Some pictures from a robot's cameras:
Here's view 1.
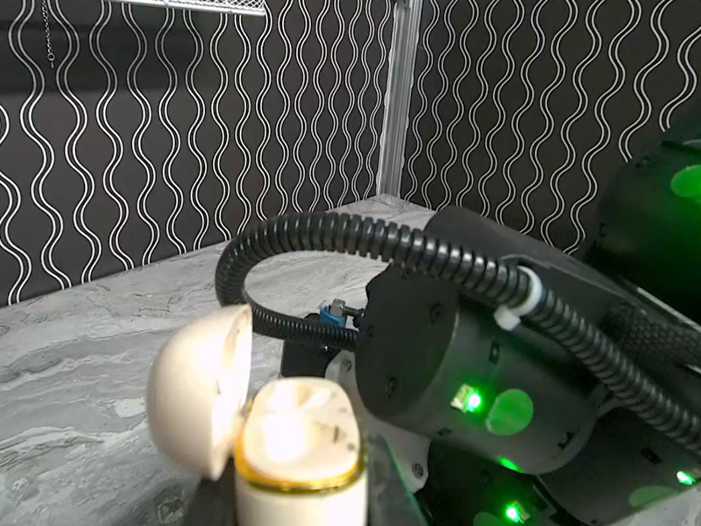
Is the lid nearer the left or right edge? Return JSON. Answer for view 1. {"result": "left"}
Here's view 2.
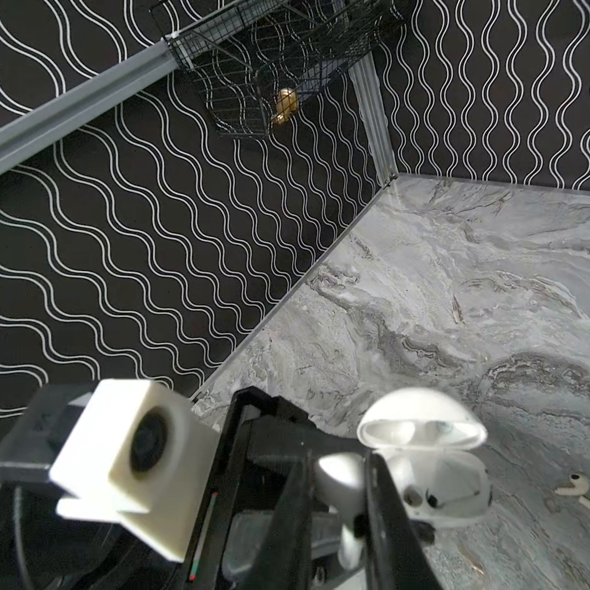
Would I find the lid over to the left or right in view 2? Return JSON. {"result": "right"}
